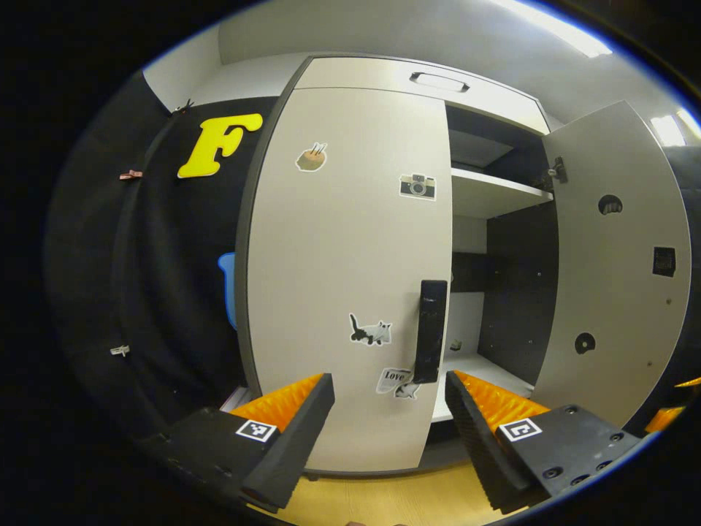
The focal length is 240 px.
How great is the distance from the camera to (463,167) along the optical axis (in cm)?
54.2

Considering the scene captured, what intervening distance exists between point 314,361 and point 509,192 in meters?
0.447

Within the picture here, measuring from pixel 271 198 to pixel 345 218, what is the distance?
10.2 centimetres

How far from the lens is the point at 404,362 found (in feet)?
0.890

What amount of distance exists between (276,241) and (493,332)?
0.560m

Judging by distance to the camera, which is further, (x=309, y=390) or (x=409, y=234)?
(x=409, y=234)

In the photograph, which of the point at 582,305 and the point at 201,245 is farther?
the point at 201,245

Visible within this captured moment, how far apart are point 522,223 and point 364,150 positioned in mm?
385

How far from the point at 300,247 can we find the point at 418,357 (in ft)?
0.659

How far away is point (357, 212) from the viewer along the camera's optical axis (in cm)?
27.5

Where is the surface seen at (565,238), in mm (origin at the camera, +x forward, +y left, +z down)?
(271, -362, -51)

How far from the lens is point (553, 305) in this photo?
0.301 metres

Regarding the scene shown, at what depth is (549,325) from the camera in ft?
0.998

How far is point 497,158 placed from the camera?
0.455 metres

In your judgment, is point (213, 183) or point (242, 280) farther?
point (213, 183)

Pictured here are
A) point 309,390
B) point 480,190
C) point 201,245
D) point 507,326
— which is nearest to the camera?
point 309,390

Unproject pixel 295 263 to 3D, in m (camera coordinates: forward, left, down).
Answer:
(0.274, 0.066, 0.000)

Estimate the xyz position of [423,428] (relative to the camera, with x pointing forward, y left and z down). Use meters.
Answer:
(0.273, -0.102, 0.303)

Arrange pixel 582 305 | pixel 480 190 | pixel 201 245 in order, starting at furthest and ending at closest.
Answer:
pixel 201 245, pixel 480 190, pixel 582 305

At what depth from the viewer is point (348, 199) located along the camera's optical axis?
0.275m

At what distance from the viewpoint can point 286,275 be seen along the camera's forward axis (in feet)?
0.898

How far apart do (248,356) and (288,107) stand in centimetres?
41.3

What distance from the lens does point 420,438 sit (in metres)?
0.274
